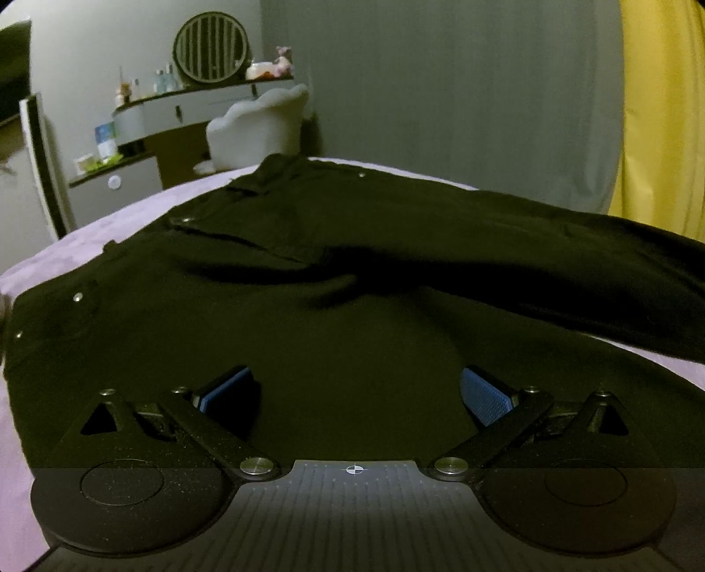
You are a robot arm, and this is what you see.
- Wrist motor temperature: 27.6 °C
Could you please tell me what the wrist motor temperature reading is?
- The wrist motor temperature is 27.6 °C.
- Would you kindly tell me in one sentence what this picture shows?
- It shows a gripper facing a dark garment laid out on a bed, with a dressing table, a chair and curtains in the background.
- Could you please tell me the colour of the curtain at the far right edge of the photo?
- The curtain at the far right edge is yellow.
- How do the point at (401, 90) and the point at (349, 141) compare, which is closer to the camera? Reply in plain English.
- Closer: the point at (401, 90)
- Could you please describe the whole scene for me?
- A dark olive-green garment with metal snaps or buttons is spread out on a bed with a pale lilac cover, and the two jaws of a gripper are in the foreground. Behind the bed there is a dressing table with a round mirror and various small items, with a white scalloped-back chair beside it. Grey and yellow curtains hang at the back and right.
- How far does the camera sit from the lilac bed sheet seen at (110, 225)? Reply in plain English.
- Approximately 0.359 meters.
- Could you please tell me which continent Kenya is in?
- Kenya is in Africa.
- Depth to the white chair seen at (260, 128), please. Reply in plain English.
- The white chair seen at (260, 128) sits about 1.125 meters away.
